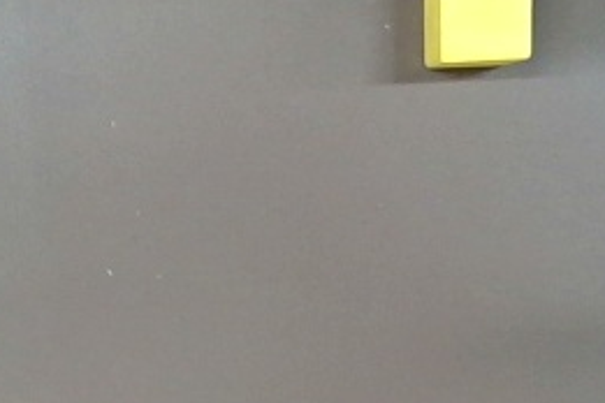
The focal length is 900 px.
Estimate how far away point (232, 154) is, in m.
0.551
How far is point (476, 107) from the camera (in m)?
0.543
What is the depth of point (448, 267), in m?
0.563
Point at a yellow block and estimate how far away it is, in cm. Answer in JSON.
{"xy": [476, 10], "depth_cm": 48.4}
